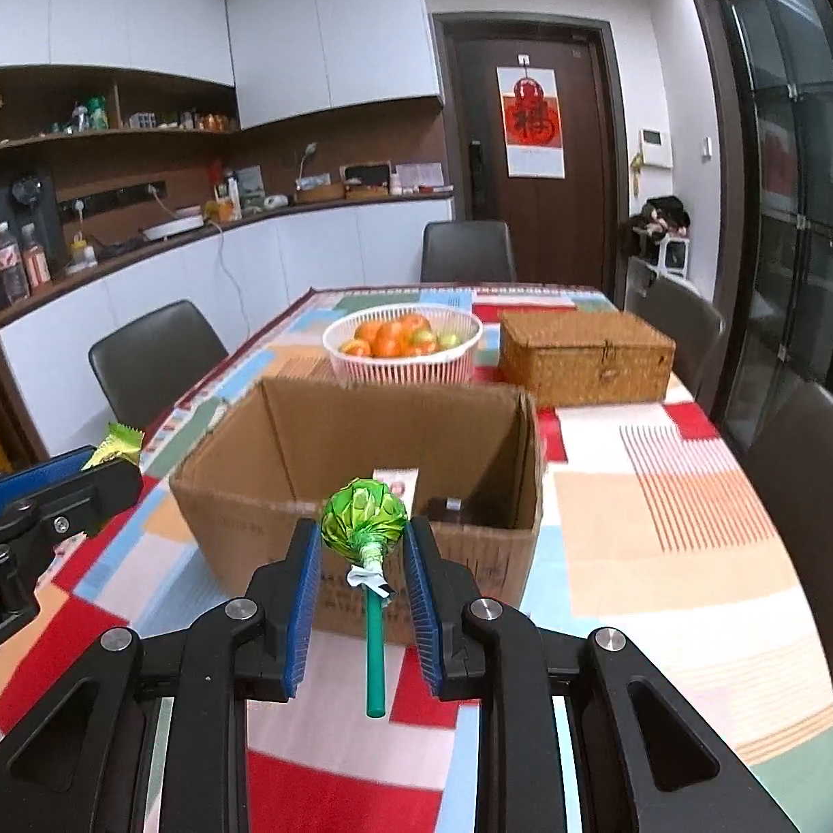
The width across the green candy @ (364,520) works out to 22 mm.
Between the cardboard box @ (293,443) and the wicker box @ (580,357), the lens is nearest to the cardboard box.
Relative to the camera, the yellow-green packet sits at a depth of 133 mm.
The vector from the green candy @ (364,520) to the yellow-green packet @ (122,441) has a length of 91 mm.
